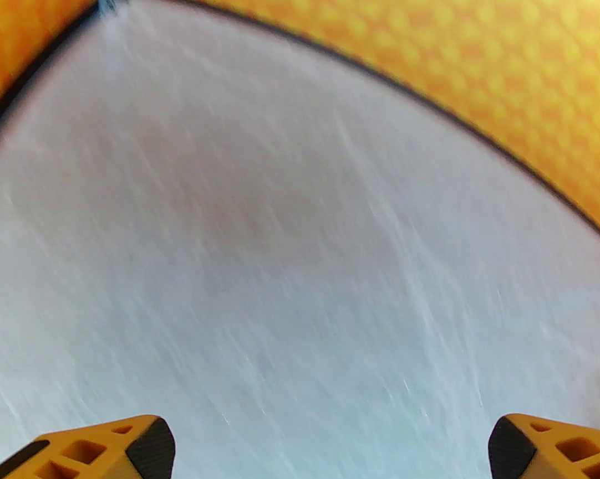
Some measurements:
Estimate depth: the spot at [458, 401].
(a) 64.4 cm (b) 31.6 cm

b

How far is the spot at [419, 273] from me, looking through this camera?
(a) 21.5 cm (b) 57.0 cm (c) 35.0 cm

c

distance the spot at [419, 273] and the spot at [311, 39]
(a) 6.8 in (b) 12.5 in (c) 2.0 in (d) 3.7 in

b

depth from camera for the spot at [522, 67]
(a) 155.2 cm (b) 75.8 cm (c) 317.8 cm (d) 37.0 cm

d

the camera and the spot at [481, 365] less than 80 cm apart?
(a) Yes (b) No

a

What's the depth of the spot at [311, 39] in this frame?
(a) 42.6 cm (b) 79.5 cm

a

